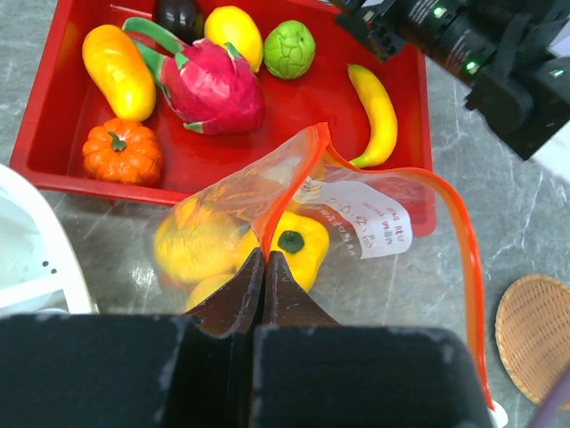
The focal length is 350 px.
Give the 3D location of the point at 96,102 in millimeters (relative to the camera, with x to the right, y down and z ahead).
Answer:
(-220, -134, 407)

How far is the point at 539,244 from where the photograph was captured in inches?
21.60

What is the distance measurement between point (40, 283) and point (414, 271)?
1.383 feet

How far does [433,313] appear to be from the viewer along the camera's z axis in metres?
0.466

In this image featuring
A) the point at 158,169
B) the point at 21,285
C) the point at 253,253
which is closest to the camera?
the point at 253,253

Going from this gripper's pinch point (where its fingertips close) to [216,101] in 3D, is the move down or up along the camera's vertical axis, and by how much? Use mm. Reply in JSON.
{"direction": "up", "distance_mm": 139}

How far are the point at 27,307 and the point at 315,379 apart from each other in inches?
13.10

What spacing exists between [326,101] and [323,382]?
0.504 meters

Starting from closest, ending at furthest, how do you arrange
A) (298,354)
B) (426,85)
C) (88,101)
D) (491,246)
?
1. (298,354)
2. (88,101)
3. (426,85)
4. (491,246)

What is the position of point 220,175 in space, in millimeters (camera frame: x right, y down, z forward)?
(-77, -50, 427)

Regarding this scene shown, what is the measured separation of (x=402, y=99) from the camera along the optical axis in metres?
0.496

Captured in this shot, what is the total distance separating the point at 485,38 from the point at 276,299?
1.047 ft

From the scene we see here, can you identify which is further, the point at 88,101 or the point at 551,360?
the point at 551,360

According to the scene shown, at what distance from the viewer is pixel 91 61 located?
1.220 feet

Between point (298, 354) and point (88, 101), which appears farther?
point (88, 101)

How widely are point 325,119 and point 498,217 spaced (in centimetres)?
31.2

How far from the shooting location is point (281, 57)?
439 mm

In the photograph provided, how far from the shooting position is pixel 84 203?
0.382 m

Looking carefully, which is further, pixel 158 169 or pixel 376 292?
pixel 376 292

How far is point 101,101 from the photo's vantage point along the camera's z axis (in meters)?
0.409

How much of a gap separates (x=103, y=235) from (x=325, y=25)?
1.257 ft

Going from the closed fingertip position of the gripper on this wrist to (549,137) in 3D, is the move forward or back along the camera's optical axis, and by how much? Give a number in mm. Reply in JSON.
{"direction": "forward", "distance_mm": 117}

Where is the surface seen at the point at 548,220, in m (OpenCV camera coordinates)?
(0.434, 0.007, 0.566)

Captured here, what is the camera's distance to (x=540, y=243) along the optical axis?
0.550 metres

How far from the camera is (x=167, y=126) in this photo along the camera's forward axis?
424 millimetres

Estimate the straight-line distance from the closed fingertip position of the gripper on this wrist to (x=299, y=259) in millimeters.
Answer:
134

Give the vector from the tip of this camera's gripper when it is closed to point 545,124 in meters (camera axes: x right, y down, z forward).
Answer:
(0.208, -0.088, 0.116)
